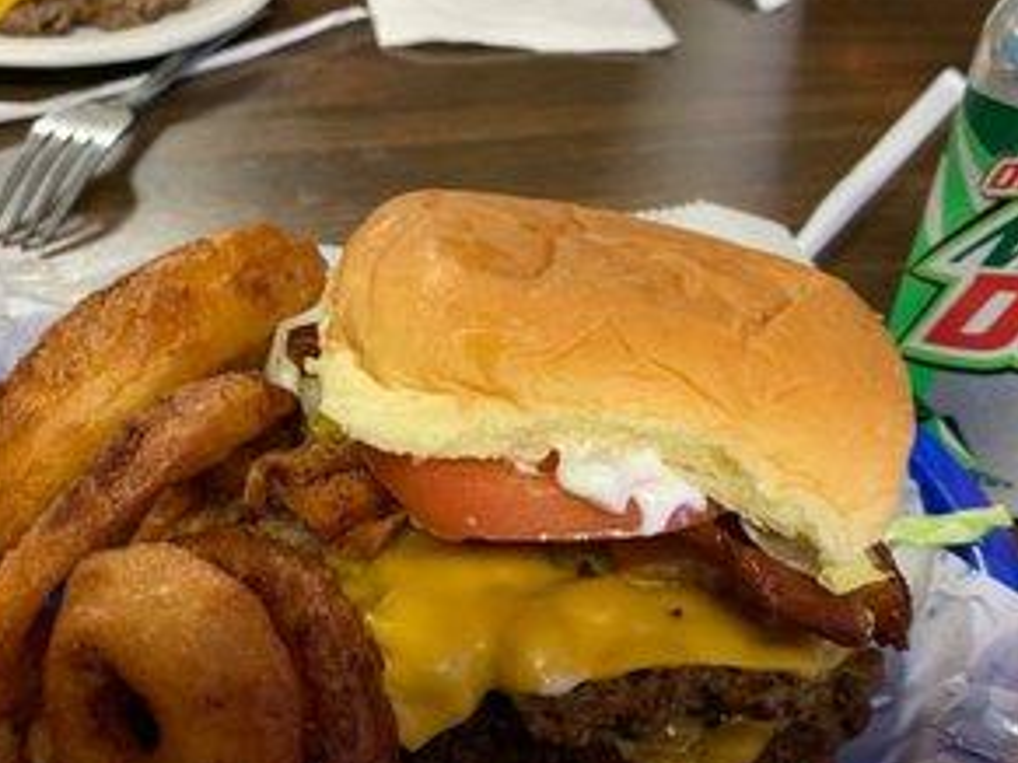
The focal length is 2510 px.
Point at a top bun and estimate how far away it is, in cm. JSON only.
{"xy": [620, 358], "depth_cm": 46.4}
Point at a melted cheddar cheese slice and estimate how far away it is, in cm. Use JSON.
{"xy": [543, 631], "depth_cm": 47.1}
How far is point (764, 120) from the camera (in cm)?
72.7
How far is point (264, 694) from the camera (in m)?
0.432
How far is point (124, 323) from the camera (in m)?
0.492
